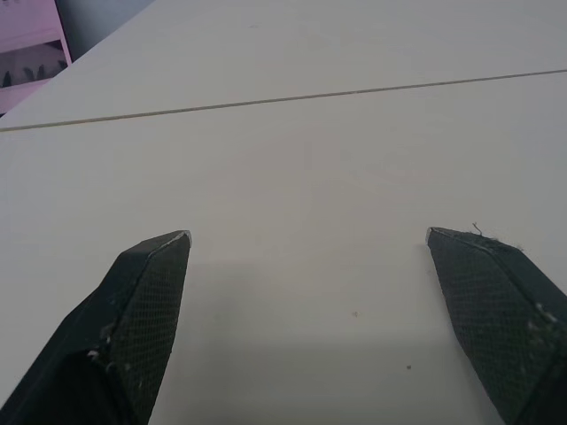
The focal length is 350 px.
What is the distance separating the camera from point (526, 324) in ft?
0.201

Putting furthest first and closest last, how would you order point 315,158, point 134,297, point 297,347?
1. point 315,158
2. point 297,347
3. point 134,297

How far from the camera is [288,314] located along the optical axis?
10.3cm

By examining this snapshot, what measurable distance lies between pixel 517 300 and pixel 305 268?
62 mm

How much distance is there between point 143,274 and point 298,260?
0.187ft

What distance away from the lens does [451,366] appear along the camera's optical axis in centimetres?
8.8

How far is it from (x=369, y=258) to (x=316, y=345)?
3.4cm

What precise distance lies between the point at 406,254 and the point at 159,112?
17.0cm

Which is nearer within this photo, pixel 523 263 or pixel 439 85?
pixel 523 263

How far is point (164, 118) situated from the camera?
20.5cm

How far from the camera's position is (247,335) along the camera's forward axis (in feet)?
0.319

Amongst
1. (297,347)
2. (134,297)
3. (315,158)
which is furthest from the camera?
(315,158)

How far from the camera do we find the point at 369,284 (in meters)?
0.107

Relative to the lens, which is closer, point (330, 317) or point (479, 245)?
point (479, 245)

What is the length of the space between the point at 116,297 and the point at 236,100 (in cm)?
16.7

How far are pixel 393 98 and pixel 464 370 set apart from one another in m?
0.140

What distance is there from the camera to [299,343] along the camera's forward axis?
96 millimetres

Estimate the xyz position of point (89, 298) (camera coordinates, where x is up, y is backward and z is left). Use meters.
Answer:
(-0.016, -0.064, 0.036)

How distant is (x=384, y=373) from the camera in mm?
89

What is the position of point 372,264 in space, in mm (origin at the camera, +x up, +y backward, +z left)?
(-17, -112, -28)

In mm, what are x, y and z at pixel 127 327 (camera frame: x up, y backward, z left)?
(-20, -62, 28)

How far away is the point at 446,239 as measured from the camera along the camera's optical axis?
3.62 inches

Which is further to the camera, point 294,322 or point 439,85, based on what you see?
point 439,85
